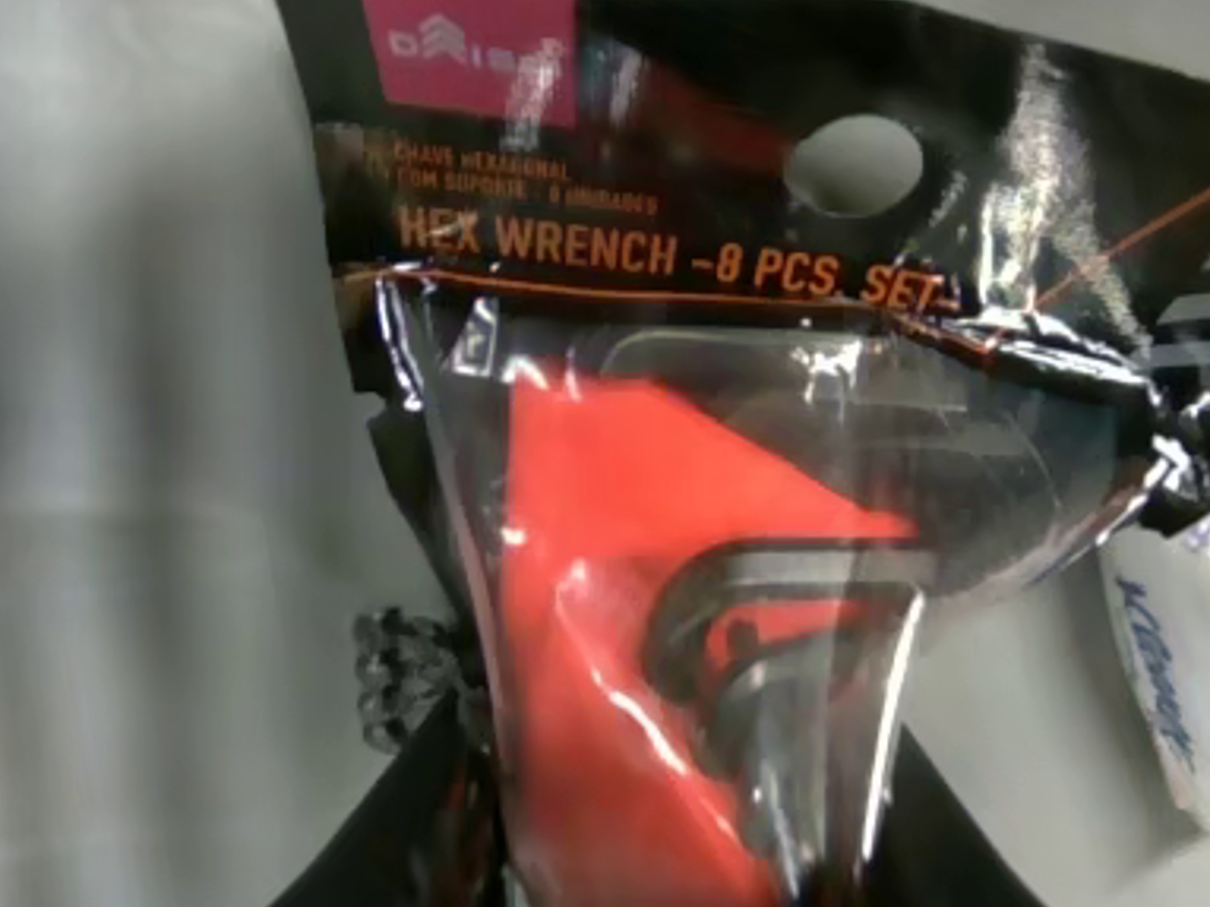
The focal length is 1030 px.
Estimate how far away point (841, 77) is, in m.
0.09
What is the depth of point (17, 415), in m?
0.09
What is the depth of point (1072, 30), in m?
0.10
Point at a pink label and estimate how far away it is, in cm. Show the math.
Pixel: (472, 36)
Edge pixels: (369, 28), (572, 61)
Span in pixels = sqrt((572 - 369)**2 + (61 - 28)**2) = 206 px
Physical span ~ 1.7 cm
Distance = focal length * physical span / span in pixels = 1030 * 1.7 / 206 = 8.5 cm
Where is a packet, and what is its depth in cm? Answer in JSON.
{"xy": [775, 244], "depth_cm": 9.2}
